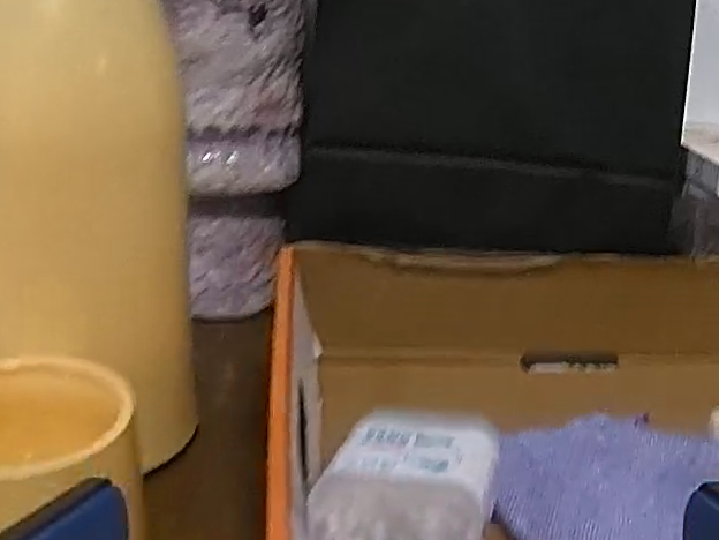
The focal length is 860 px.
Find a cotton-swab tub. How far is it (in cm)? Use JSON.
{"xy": [400, 497], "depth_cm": 30.1}
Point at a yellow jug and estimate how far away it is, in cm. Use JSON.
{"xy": [57, 170], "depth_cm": 34.2}
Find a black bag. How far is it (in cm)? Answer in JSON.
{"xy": [500, 54], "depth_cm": 54.7}
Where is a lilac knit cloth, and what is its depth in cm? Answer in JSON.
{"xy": [621, 492], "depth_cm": 35.7}
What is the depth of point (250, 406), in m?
0.486
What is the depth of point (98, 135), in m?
0.349
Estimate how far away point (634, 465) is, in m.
0.366
